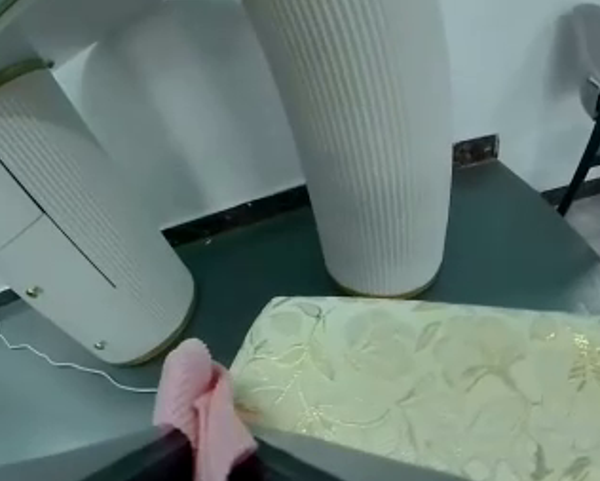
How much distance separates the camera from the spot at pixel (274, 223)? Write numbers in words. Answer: One hundred centimetres
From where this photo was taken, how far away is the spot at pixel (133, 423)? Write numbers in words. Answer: Fifty-two centimetres
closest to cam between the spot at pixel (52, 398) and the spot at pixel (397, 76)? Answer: The spot at pixel (397, 76)
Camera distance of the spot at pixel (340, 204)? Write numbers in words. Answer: Fifty-four centimetres
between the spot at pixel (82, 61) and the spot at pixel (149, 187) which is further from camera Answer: The spot at pixel (149, 187)
